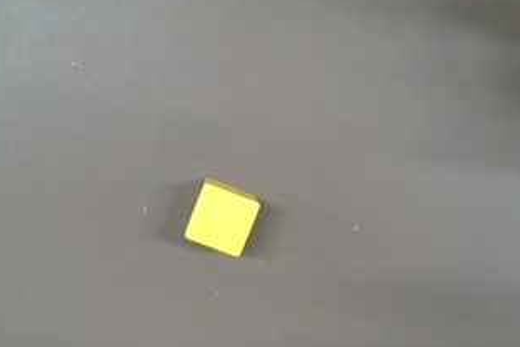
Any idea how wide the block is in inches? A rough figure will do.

I'd estimate 2 inches.

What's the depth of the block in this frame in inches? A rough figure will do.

I'd say 21 inches.

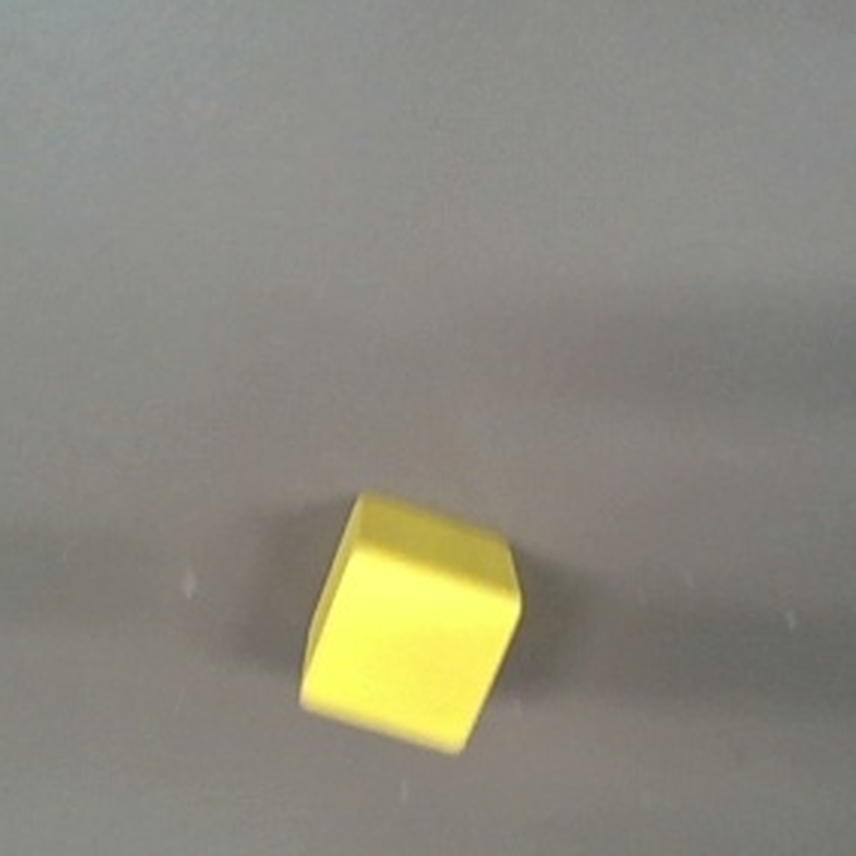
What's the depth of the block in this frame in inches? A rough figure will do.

I'd say 13 inches.

